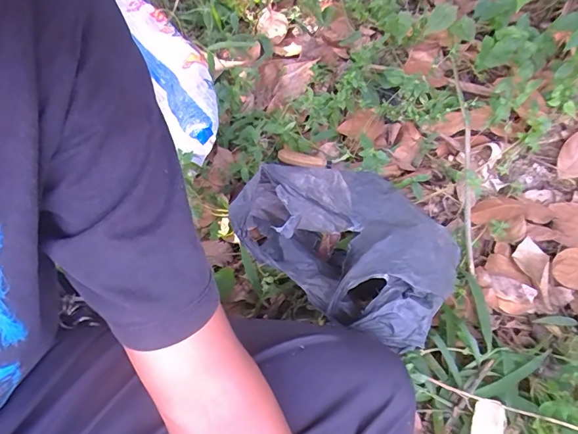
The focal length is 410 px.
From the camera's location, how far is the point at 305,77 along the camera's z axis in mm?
843

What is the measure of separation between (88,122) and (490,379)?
0.52m

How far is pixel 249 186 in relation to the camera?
52.1cm

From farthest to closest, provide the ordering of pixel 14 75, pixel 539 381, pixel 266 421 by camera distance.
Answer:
pixel 539 381 > pixel 266 421 > pixel 14 75

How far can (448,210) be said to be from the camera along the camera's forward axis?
68.8cm

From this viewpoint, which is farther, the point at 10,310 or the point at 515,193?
the point at 515,193

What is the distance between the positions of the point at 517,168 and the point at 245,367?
655 mm

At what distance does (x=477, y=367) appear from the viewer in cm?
51.0

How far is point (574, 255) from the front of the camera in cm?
62.9

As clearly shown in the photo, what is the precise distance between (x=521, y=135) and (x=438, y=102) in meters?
0.16

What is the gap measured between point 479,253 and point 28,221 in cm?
61.9

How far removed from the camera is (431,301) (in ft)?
1.44

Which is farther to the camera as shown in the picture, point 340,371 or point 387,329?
point 387,329

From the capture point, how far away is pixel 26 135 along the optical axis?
0.20 metres

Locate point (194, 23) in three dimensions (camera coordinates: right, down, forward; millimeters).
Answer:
(-222, -455, 964)

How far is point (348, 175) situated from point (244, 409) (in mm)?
327

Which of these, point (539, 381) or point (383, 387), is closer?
point (383, 387)

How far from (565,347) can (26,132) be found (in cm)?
63.1

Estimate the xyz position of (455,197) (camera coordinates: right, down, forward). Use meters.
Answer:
(0.288, -0.034, 0.709)

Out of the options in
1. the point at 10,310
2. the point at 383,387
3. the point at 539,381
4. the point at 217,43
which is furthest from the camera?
the point at 217,43

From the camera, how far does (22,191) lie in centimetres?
20.8

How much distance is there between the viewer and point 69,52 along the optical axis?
7.94 inches

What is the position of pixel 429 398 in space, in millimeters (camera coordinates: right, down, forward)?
(173, 223, 504)
